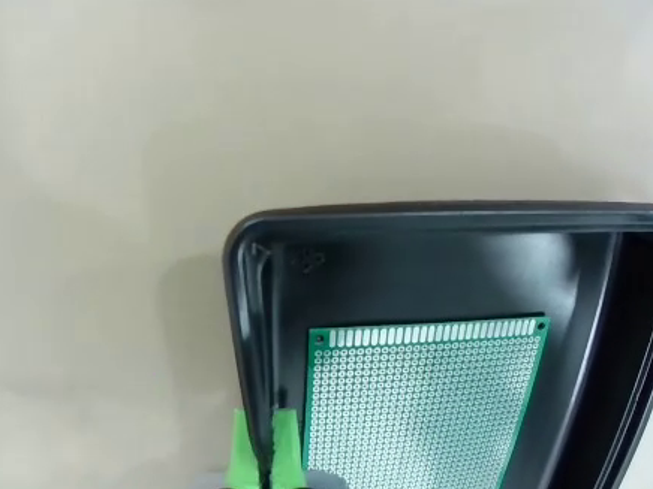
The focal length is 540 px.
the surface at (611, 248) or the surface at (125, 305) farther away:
surface at (611, 248)
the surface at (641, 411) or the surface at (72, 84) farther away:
surface at (641, 411)
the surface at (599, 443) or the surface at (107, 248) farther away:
surface at (599, 443)
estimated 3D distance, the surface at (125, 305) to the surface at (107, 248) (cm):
1.7
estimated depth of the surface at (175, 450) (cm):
16.2
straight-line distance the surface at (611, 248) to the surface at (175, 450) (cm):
15.9
